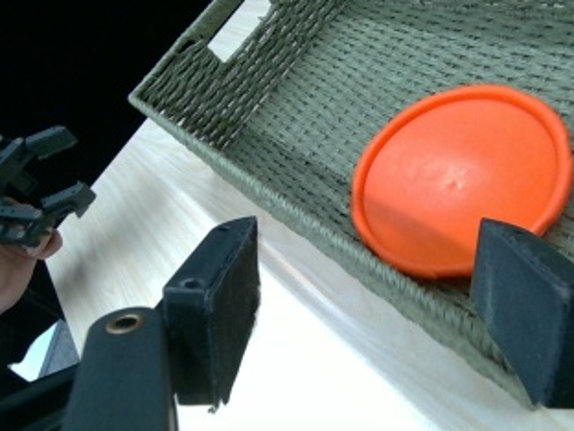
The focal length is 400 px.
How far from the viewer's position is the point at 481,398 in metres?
0.215

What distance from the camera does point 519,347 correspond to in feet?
0.252

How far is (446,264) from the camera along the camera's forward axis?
0.242 metres

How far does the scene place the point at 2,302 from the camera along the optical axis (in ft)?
1.579

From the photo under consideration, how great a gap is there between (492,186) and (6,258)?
49.8cm

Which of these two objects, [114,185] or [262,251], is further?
[114,185]

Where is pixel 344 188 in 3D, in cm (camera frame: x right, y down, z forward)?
(5.0, -2.3, 33.9)

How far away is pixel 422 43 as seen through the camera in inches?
14.32

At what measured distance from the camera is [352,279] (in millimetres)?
299

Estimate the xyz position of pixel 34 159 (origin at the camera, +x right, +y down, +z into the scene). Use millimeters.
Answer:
(-271, -61, 459)

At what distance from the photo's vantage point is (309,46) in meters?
0.459

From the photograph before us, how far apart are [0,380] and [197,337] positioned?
54.5 cm

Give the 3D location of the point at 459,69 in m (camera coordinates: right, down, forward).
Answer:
(0.146, -0.124, 0.325)

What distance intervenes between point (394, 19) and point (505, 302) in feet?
1.289

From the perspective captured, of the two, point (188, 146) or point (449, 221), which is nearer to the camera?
point (449, 221)

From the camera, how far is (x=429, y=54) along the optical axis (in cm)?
35.3

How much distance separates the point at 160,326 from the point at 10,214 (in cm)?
40.6

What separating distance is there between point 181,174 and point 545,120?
1.314ft

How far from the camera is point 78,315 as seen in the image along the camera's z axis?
1.621ft

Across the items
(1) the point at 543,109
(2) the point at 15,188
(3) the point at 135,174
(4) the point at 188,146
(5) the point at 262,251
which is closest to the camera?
(1) the point at 543,109

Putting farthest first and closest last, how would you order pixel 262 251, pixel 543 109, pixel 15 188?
pixel 15 188 → pixel 262 251 → pixel 543 109

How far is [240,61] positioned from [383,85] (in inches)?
6.00

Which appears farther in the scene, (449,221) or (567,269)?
(449,221)
